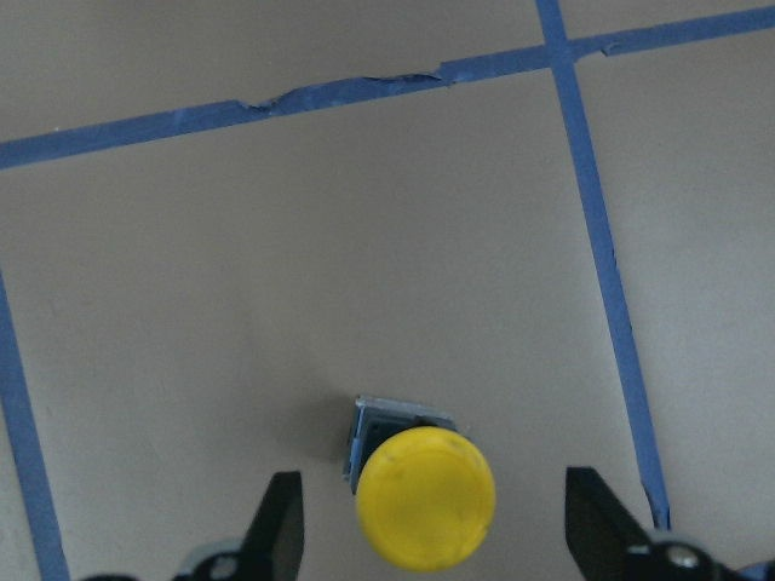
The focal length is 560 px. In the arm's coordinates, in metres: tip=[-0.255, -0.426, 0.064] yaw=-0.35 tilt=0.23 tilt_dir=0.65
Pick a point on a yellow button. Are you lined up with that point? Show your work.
Yellow button: at (426, 484)
Where the gripper would land: (431, 493)
Offset right in the image ≈ -0.003 m
Offset up in the image ≈ 0.005 m
Image right, in the arm's axes = (cos(yaw), sin(yaw)) = (cos(-0.35), sin(-0.35)) = (0.939, -0.343)
Image up, in the arm's axes = (-sin(yaw), cos(yaw)) = (0.343, 0.939)
Move = offset right × image right + offset up × image up = -0.003 × (0.939, -0.343) + 0.005 × (0.343, 0.939) = (-0.001, 0.006) m
New position = tip + move = (-0.255, -0.426) + (-0.001, 0.006) = (-0.256, -0.420) m
Length of the move = √((-0.001)² + 0.006²) = 0.006 m
Lined up (within 0.02 m)? 0.006 < 0.02, so yes
